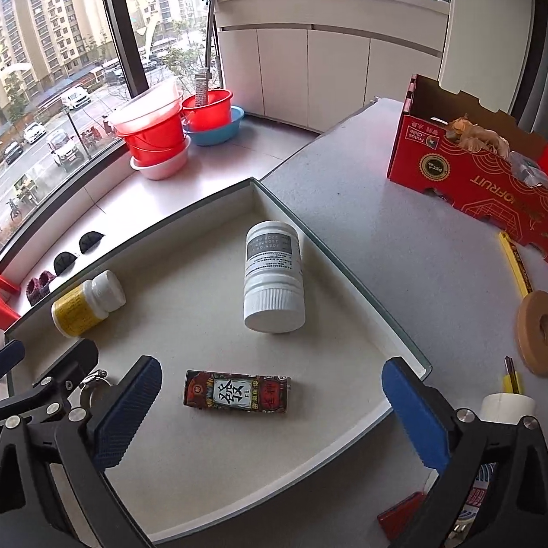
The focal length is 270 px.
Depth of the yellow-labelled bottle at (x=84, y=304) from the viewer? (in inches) 6.7 in
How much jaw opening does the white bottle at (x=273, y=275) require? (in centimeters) 3.7 cm
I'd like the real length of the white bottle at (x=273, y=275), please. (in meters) 0.077 m
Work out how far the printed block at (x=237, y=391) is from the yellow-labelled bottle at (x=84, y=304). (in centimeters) 13.4 cm
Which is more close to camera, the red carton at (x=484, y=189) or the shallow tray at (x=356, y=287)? the shallow tray
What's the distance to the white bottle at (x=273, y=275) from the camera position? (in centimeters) 16.4 cm
